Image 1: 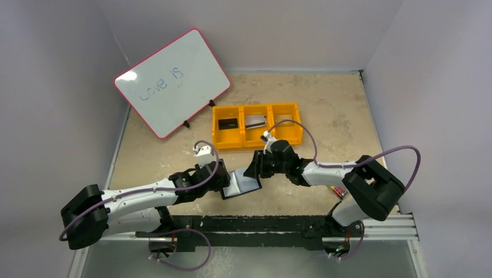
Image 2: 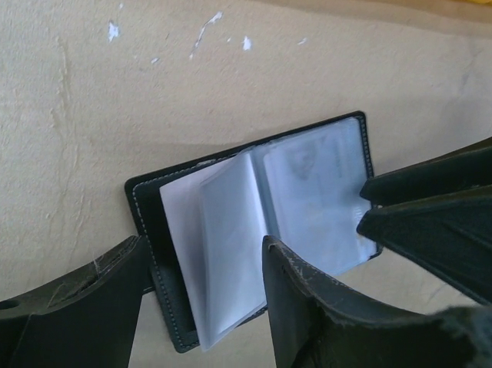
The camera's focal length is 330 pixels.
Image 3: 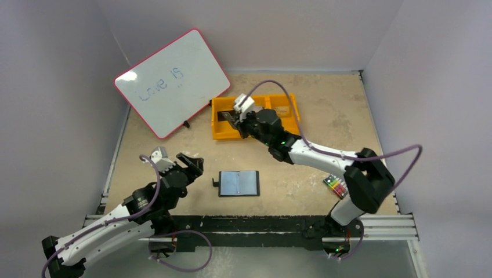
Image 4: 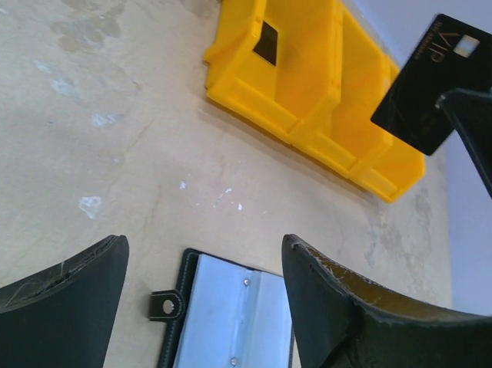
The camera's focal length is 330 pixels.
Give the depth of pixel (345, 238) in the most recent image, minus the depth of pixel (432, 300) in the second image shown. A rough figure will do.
7 inches
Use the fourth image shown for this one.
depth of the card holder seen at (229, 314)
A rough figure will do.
12 inches
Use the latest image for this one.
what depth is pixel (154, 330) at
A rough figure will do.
10 inches
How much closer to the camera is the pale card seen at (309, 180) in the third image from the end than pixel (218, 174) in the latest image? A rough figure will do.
5 inches
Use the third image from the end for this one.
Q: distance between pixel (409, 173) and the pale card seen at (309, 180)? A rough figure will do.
2 inches
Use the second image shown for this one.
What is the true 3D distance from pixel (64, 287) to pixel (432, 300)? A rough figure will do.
12 inches
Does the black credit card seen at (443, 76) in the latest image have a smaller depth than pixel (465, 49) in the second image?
Yep
